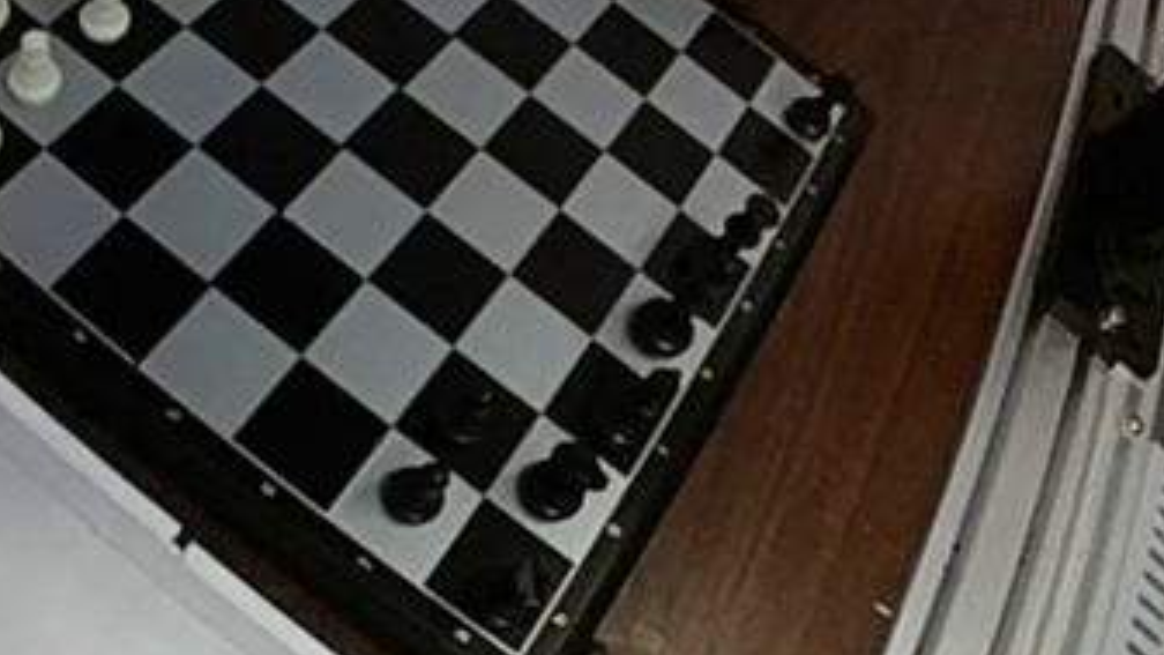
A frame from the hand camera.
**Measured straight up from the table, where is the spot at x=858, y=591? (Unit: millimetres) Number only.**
0

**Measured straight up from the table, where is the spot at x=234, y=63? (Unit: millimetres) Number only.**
16

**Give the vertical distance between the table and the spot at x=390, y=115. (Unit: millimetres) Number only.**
15

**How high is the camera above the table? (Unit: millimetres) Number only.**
305

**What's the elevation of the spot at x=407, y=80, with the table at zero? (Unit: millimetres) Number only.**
16

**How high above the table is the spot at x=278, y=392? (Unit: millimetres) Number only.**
15

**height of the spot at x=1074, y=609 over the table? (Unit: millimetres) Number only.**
0

